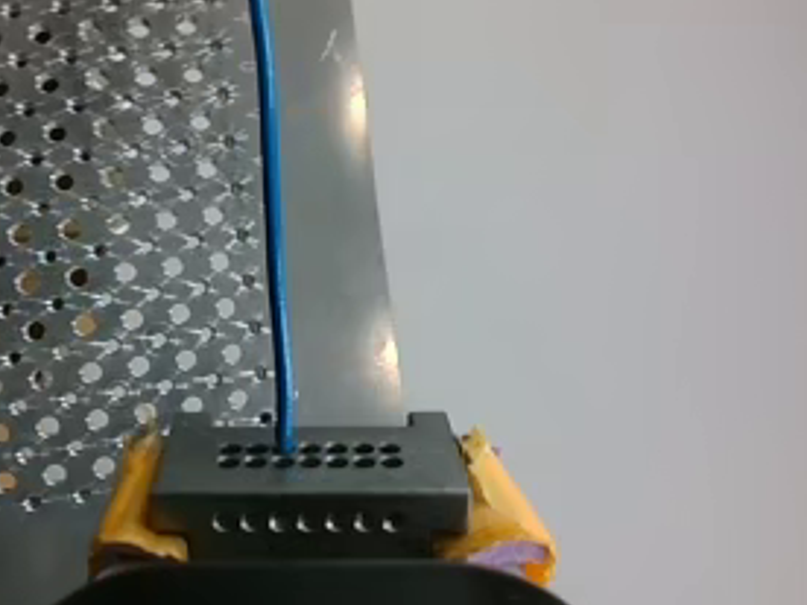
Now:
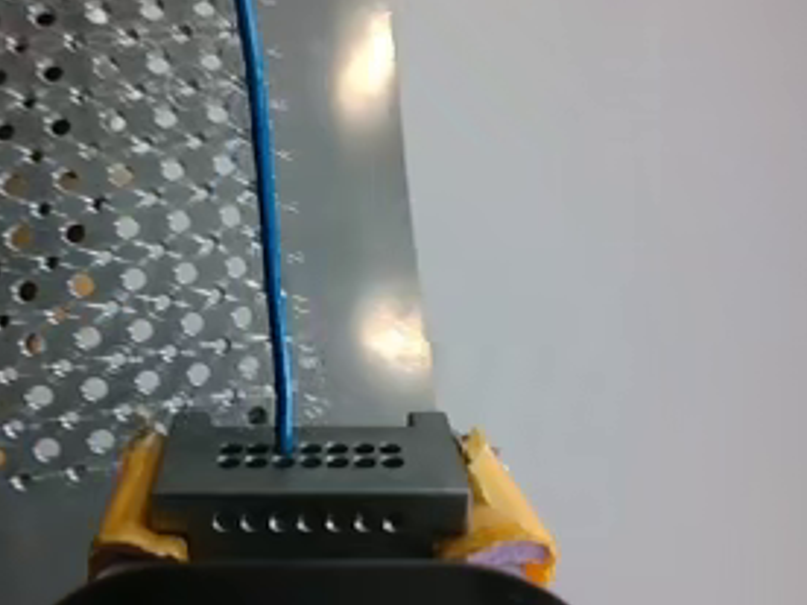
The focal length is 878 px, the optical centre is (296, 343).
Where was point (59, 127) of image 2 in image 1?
[63, 182]
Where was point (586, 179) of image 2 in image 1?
[549, 221]
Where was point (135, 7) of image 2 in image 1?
[131, 74]
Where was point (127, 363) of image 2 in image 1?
[126, 396]
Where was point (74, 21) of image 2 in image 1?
[75, 88]
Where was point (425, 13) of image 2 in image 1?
[398, 72]
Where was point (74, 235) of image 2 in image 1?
[78, 279]
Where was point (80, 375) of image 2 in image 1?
[84, 407]
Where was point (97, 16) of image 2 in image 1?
[97, 82]
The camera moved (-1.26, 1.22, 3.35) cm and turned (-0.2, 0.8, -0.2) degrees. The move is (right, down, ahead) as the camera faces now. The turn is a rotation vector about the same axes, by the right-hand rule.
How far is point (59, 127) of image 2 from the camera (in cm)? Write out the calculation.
Same point in image 1: (63, 182)
Lens distortion: small
Without the rotation = (63, 182) rotated by (0.2, -0.8, 0.2) degrees = (50, 177)
Parallax in y = 177 - 127 = 50 px
Pixels from centre = 177 - 343 = -166 px
Depth = (focal length × move down - pixels from centre × move ahead) / parallax = (878 × 1.22 - (-166) × 3.35) / 50 = (1071.16 - (-556.1)) / 50 = 1627.26 / 50 = 32.5 cm
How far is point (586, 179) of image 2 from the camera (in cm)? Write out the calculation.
Same point in image 1: (549, 221)
Lens distortion: small
Without the rotation = (549, 221) rotated by (0.2, -0.8, 0.2) degrees = (536, 219)
Parallax in x = 536 - 586 = -50 px
Pixels from centre = 536 - 296 = 240 px
Depth = (focal length × move right - pixels from centre × move ahead) / parallax = (878 × (-1.26) - 240 × 3.35) / (-50) = (-1106.28 - 804) / (-50) = -1910.28 / (-50) = 38.2 cm
